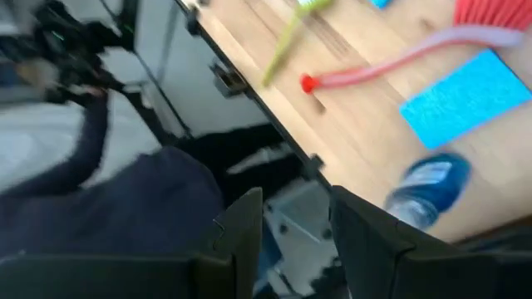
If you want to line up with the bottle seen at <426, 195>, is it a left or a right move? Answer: right
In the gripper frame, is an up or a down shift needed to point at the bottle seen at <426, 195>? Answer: down
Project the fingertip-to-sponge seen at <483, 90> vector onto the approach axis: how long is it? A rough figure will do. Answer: 175 mm
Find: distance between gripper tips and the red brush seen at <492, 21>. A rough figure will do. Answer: 270 mm
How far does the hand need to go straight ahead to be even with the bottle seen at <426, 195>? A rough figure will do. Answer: 123 mm
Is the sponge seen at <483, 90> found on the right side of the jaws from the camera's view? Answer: yep
